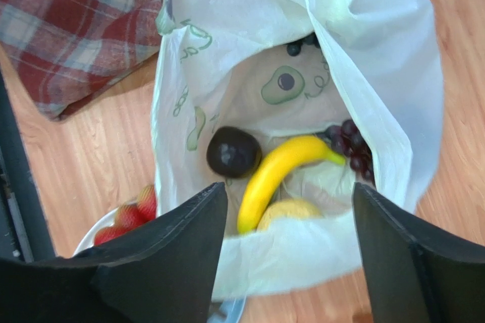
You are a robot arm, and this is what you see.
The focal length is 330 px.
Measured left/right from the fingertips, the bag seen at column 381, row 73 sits 87 millimeters right.
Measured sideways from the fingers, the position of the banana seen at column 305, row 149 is 18 millimeters right.
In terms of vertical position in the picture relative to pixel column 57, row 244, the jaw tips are further up.
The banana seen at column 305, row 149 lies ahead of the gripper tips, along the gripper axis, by 173 millimeters.
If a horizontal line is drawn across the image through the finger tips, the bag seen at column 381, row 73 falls above it.
